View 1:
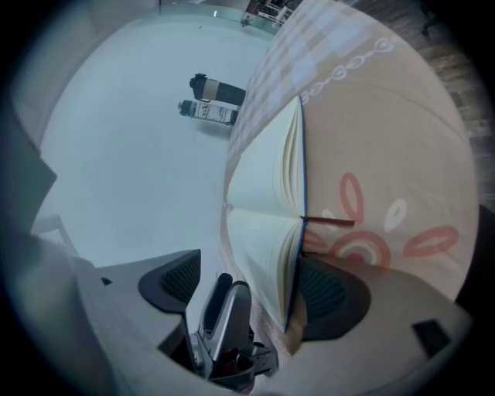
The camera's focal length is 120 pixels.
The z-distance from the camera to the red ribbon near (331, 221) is 0.074 m.
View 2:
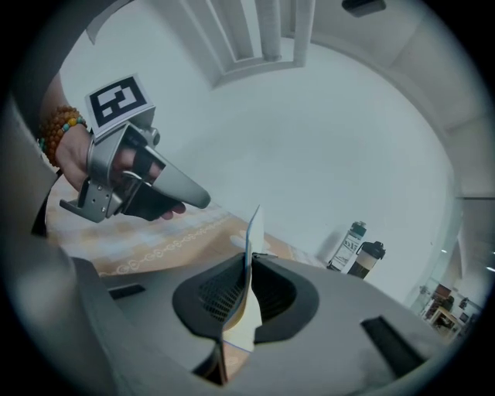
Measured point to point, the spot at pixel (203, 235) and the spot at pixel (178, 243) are 0.081 m apart.
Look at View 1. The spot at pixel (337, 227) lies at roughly 0.069 m from the camera.
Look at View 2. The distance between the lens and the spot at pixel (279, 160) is 0.562 m.
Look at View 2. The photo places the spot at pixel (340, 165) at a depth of 0.502 m.
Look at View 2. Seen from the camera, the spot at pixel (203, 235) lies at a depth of 0.290 m.
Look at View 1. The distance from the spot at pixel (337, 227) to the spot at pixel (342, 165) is 0.045 m.
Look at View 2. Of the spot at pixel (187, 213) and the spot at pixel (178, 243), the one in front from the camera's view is the spot at pixel (178, 243).
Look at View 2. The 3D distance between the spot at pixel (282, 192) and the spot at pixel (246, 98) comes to 0.619 m.
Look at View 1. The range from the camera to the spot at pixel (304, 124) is 0.107 m.
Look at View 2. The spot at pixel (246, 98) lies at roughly 0.604 m from the camera.
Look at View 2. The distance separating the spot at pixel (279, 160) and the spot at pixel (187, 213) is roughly 0.476 m.
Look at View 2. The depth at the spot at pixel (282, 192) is 0.557 m.
